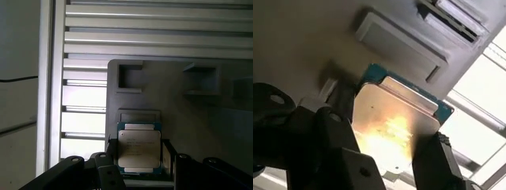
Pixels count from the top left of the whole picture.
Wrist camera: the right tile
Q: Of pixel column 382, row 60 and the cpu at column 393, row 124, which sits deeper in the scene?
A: That would be pixel column 382, row 60.
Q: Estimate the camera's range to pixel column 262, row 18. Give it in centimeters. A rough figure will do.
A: I'd say 20 centimeters.
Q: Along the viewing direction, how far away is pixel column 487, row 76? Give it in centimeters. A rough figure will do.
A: Depth: 22 centimeters.
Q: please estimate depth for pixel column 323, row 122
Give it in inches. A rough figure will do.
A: About 4 inches from the camera.
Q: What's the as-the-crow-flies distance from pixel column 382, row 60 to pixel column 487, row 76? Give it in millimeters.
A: Around 75 millimeters, point to point.
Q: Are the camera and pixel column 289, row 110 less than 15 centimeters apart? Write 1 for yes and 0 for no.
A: 1
